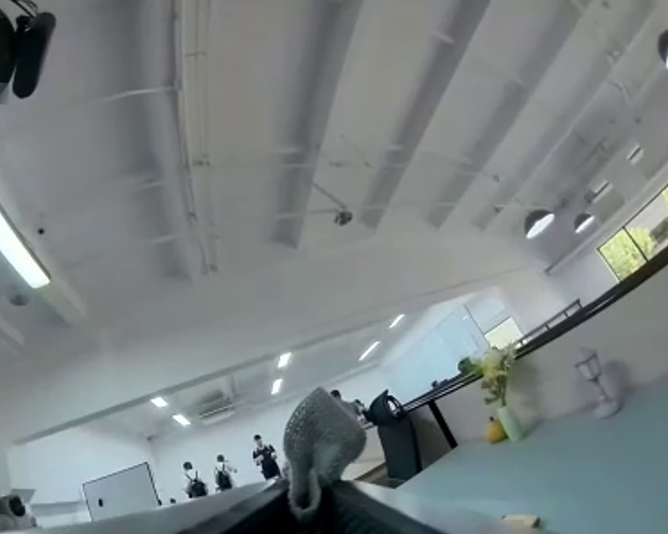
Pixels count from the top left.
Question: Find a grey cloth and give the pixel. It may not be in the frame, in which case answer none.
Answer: (311, 448)

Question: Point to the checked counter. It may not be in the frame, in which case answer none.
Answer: none

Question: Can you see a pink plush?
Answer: Nope

